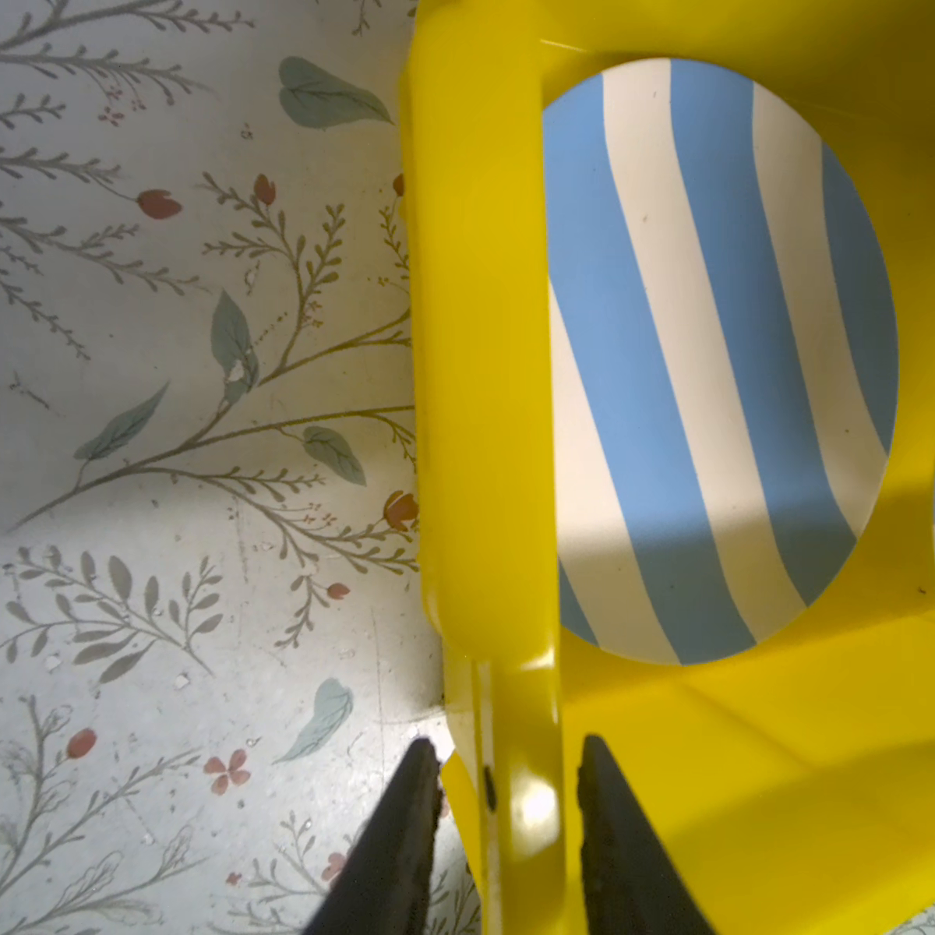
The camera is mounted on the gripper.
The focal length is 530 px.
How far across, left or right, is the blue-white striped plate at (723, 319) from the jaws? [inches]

3.3 inches to the right.

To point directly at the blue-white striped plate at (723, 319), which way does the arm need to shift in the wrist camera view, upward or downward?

Up.

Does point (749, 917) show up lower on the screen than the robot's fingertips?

Yes.

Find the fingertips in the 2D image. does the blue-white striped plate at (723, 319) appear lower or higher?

Higher.

